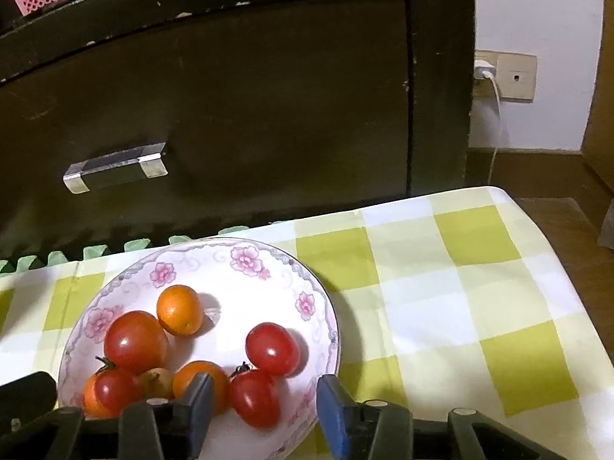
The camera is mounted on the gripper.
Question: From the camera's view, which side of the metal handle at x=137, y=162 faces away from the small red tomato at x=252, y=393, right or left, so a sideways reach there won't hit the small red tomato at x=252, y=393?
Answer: Left

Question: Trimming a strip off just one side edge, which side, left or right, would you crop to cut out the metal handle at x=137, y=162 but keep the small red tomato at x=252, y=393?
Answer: Left

